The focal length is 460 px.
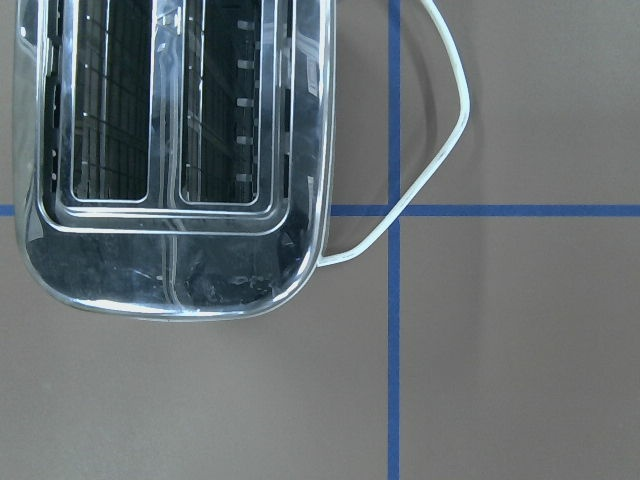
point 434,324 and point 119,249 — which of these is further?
point 434,324

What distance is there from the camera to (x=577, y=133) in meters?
0.390

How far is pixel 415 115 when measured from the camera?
396 millimetres

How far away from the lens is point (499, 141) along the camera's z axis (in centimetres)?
39.2

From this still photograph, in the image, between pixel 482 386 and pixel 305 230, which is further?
pixel 482 386

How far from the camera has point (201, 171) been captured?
10.05 inches

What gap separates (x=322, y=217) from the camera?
0.221 meters

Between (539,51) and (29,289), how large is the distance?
0.485 m

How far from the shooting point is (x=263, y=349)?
1.313 feet

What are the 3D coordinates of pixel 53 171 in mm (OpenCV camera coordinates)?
(-128, -34, 222)

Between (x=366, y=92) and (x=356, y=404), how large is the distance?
0.877ft

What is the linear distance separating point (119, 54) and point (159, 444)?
12.44 inches

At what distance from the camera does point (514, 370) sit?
392mm

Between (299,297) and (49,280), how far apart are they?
212mm

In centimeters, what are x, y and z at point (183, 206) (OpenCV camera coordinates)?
(-6.4, -1.7, 21.8)

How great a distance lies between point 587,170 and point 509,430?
0.751 ft

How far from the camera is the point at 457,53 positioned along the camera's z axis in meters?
0.375

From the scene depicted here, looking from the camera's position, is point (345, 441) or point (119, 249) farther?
point (345, 441)

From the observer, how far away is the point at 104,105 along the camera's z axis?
25.4 centimetres

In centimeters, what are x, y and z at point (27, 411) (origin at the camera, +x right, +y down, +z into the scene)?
(-25.8, 14.9, 40.7)

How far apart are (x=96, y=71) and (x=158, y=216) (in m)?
0.093
